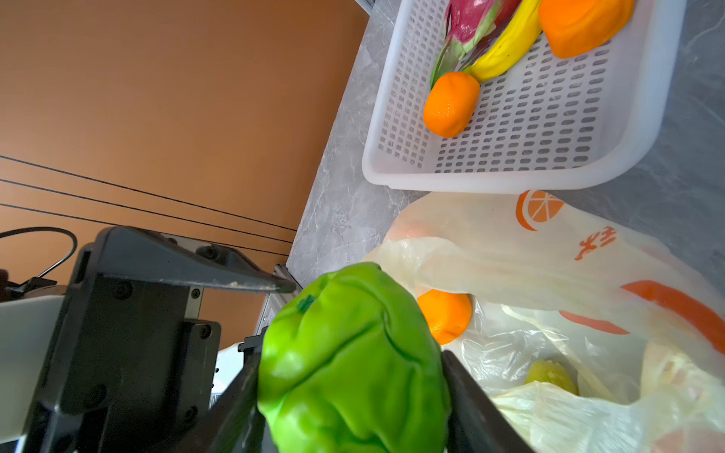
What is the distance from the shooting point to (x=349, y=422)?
67 millimetres

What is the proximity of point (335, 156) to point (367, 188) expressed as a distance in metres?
0.164

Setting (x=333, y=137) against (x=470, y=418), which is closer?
(x=470, y=418)

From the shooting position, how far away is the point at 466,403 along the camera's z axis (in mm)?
71

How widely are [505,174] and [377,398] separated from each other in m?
0.193

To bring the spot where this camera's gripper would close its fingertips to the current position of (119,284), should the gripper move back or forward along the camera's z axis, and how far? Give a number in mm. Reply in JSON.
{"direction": "forward", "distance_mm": 23}

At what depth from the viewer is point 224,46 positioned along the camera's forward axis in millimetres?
528

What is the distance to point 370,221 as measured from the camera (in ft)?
1.531

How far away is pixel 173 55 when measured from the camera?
48.9 centimetres

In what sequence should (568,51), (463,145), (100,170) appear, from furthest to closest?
1. (100,170)
2. (463,145)
3. (568,51)

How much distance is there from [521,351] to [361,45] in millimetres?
668

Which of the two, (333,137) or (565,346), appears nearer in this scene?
(565,346)

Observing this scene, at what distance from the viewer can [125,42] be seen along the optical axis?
0.450 m

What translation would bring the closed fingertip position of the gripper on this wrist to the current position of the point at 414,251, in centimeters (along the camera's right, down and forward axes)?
(4.4, -2.9, 8.6)

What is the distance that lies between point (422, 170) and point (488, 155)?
90 mm

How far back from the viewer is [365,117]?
1.813 feet

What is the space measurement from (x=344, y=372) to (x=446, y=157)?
34.7 cm

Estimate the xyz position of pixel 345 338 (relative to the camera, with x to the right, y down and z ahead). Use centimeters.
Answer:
(-0.2, 3.3, 7.5)

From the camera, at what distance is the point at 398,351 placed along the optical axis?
7.6 cm

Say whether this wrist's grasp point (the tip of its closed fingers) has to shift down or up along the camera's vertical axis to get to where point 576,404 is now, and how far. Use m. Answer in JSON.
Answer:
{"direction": "down", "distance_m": 0.047}

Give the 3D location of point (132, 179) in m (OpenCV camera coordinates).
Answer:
(-0.437, -0.073, 0.502)

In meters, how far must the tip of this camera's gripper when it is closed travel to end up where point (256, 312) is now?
0.718

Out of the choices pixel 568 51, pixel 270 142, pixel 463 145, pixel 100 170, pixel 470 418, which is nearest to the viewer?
pixel 470 418

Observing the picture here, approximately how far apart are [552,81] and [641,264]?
24.6 centimetres

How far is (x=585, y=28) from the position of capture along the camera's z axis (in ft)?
0.777

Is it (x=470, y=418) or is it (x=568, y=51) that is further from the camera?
(x=568, y=51)

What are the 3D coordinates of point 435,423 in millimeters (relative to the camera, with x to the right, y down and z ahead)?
(23, 53, 70)
